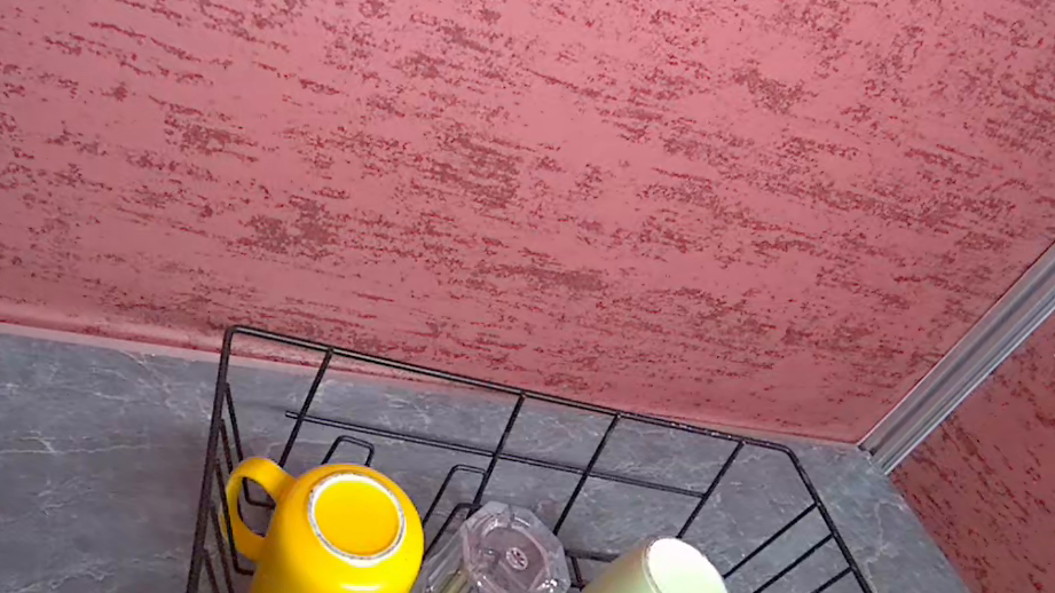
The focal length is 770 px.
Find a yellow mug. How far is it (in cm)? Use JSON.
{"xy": [337, 552], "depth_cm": 37.3}
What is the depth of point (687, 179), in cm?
62.5
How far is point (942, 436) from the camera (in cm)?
89.9
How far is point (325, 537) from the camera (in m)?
0.379
